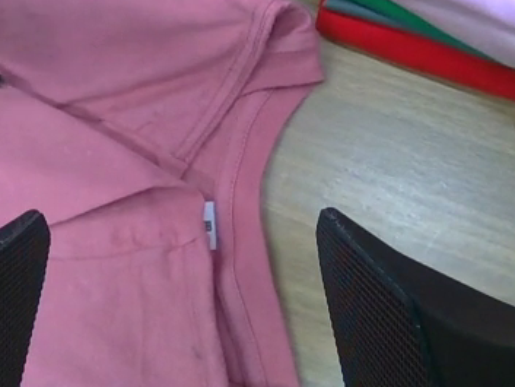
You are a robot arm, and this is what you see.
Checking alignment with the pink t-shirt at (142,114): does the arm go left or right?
left
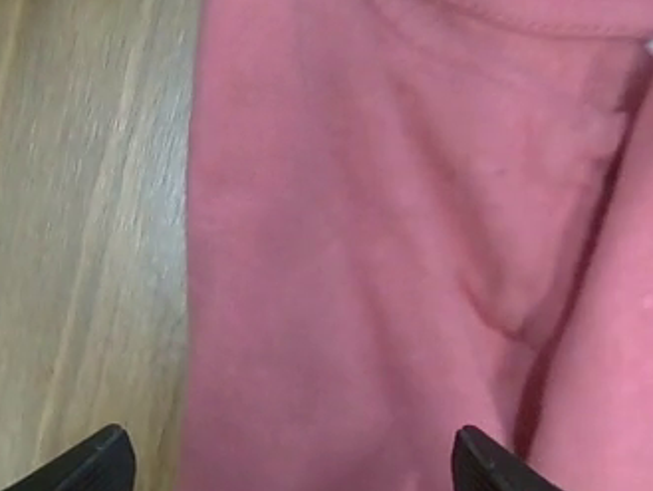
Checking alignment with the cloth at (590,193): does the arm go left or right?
right
